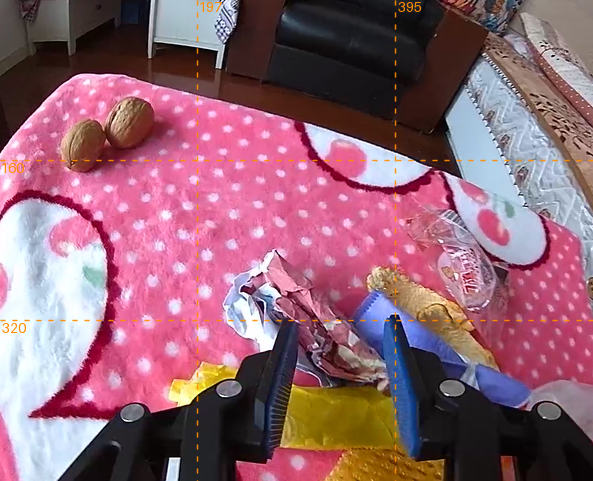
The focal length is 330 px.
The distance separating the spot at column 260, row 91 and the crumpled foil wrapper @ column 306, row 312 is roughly 1.25 m.
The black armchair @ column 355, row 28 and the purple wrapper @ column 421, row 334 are 1.19 m apart.
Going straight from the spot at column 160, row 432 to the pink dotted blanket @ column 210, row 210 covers 0.14 m.
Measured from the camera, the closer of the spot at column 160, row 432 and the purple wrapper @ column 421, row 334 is the spot at column 160, row 432.
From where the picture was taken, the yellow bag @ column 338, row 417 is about 0.11 m away.
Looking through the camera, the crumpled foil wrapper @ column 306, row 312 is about 0.14 m away.
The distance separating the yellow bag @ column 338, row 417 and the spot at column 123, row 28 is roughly 2.12 m.
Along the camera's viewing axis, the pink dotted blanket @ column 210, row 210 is 0.19 m out.
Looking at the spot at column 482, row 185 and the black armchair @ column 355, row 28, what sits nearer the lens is the spot at column 482, row 185.
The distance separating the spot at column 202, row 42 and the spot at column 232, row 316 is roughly 1.38 m.
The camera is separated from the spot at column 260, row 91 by 1.21 m.
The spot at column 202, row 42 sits 1.16 m from the camera.
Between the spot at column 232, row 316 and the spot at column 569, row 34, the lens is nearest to the spot at column 232, row 316.
